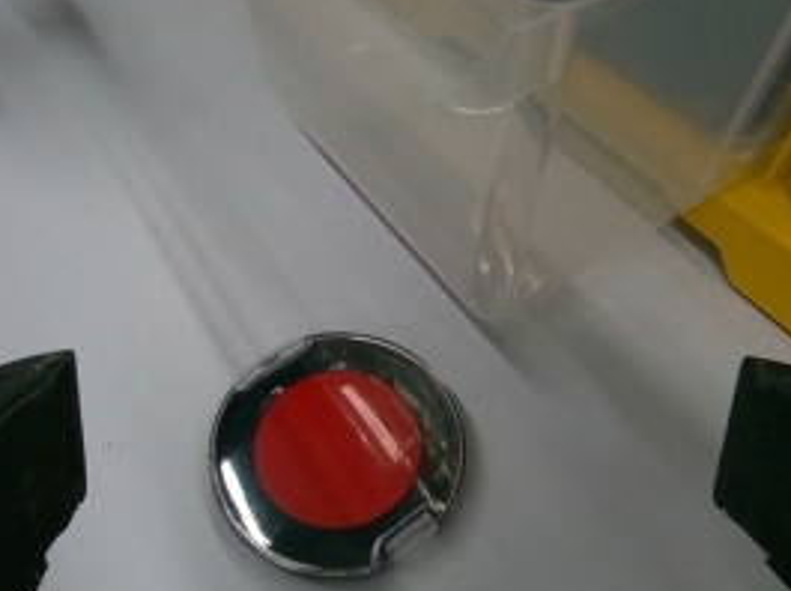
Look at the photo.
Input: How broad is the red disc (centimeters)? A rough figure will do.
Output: The physical width of the red disc comes out to 4 cm.
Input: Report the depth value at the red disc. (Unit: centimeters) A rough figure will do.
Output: As far as I can tell, the red disc is 16 cm from the camera.
